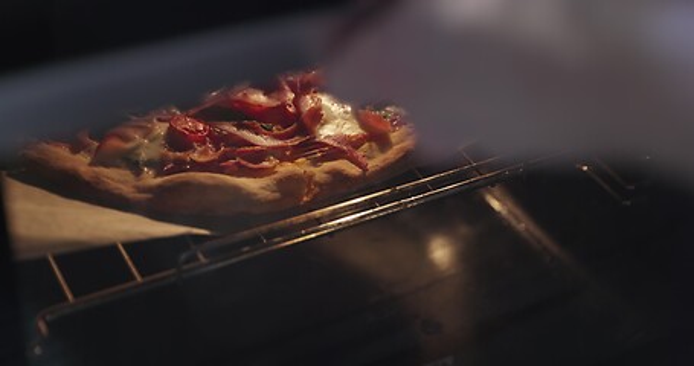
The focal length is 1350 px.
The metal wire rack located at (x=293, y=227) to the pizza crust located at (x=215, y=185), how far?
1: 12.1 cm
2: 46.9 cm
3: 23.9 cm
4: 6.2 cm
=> 4
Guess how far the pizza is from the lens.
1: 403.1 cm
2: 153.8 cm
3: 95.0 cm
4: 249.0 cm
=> 3
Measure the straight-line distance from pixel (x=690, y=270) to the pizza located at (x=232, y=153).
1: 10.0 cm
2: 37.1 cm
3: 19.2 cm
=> 2
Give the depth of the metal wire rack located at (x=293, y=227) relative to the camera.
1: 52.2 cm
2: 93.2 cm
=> 2
